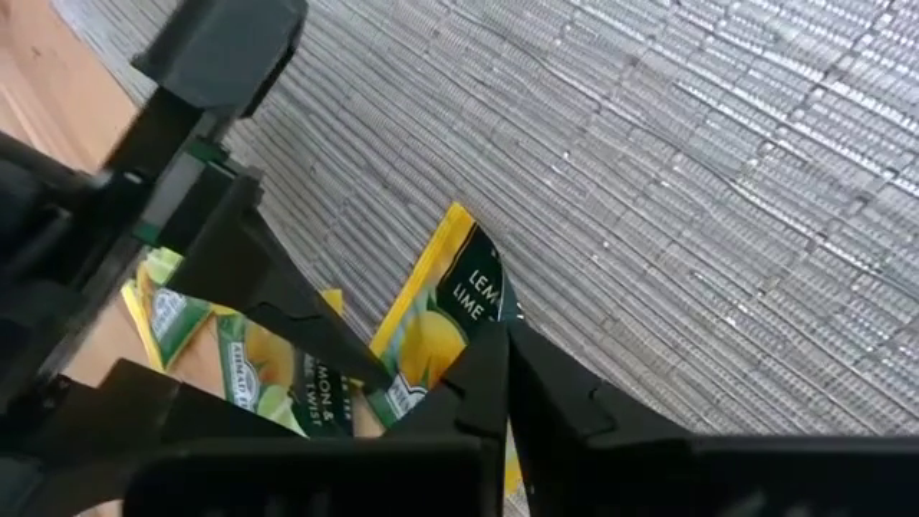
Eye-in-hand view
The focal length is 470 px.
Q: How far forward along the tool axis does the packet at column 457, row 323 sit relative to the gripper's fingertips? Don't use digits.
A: three centimetres
